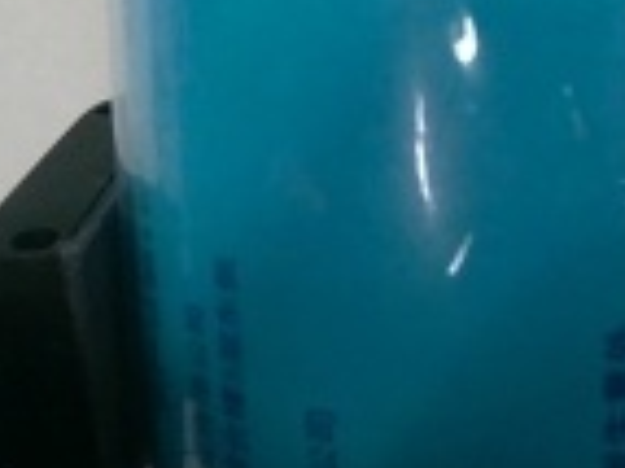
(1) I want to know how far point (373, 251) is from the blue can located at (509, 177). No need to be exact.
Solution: approximately 1 cm
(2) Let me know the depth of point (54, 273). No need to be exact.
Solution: approximately 8 cm
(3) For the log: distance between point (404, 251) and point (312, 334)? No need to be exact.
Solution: approximately 1 cm
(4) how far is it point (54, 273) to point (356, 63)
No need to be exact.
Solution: approximately 3 cm
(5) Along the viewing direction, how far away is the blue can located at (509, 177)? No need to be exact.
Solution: approximately 6 cm
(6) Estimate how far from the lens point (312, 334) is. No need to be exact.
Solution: approximately 7 cm
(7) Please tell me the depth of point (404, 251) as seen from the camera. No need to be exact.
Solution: approximately 6 cm
